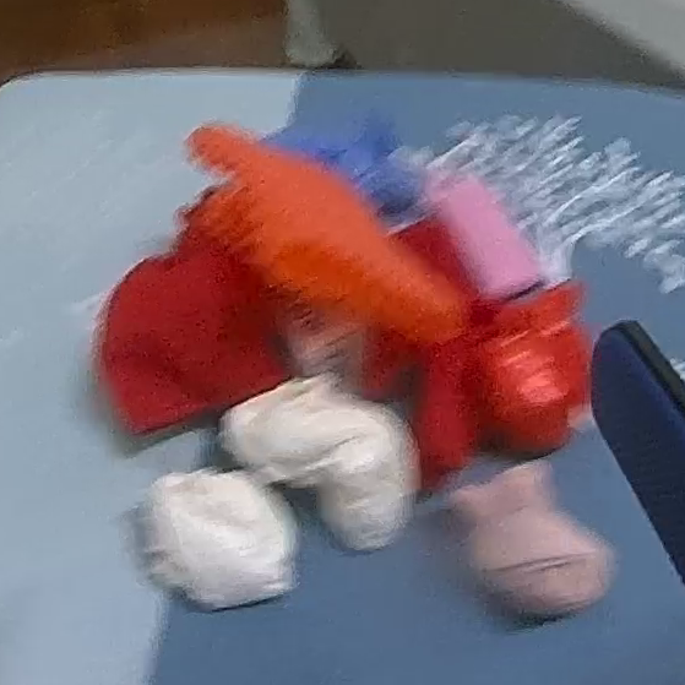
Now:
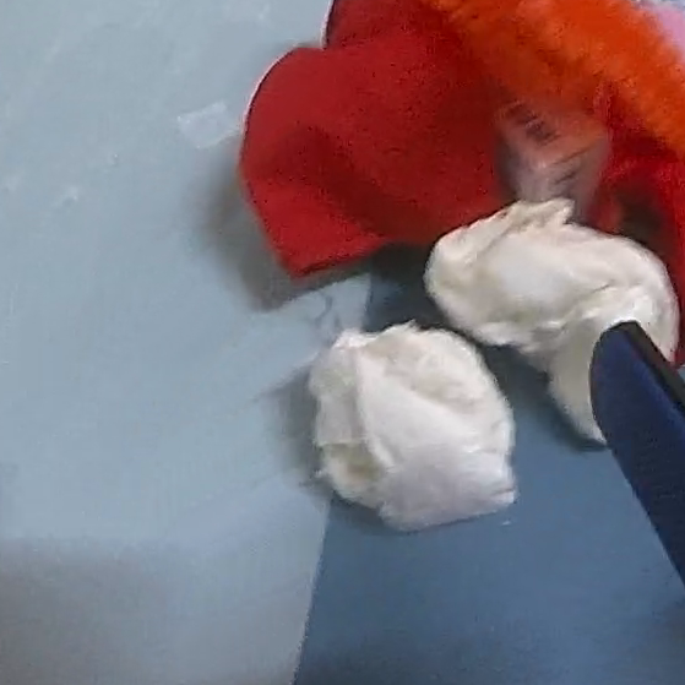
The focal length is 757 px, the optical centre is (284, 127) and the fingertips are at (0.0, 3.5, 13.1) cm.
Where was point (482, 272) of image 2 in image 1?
[255, 434]
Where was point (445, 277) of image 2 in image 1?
[233, 436]
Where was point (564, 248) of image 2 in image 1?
[316, 414]
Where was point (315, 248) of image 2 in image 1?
[156, 412]
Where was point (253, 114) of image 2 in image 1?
[111, 313]
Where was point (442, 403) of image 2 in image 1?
[225, 523]
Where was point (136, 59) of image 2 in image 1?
[37, 255]
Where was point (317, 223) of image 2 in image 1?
[158, 394]
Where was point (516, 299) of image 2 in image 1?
[281, 451]
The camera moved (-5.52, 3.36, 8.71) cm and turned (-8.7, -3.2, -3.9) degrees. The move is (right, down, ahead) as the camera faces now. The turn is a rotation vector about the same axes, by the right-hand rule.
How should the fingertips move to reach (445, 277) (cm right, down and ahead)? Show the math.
Match in image 1: (233, 436)
Lens distortion: large, but it has little effect on this depth
With the camera's turn undone = (233, 436) rotated by (8.7, 3.2, 3.9) degrees = (261, 306)
Parallax in x = 261 − 445 = -184 px
Pixels from centre = 261 − 284 = -23 px
Depth = (focal length × move right − pixels from centre × move ahead) / parallax = (757 × (-5.52) − (-23) × 8.71) / (-184) = (-4178.64 − (-200.33)) / (-184) = -3978.31 / (-184) = 21.6 cm
Right of the camera ≈ 4.7 cm
Down from the camera ≈ 4.4 cm
Offset = (right, down, depth) − fingertips = (4.7, 4.4, 21.6) − (0.0, 3.5, 13.1) = (4.7, 0.9, 8.5) cm
Between the fingers? no
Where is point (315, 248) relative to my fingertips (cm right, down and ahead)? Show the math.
Match in image 1: (156, 412)
Lens distortion: too large to triangulate
Depth by eye ≈ 22.9 cm
Right of the camera = (x − centre x) × depth / focal length = (315 − 284) × 22.9 / 757 = 0.9 cm
Down from the camera = (y − centre y) × depth / focal length = (248 − 127) × 22.9 / 757 = 3.7 cm
Offset = (right, down, depth) − fingertips = (0.9, 3.7, 22.9) − (0.0, 3.5, 13.1) = (0.9, 0.2, 9.8) cm
Between the fingers? no
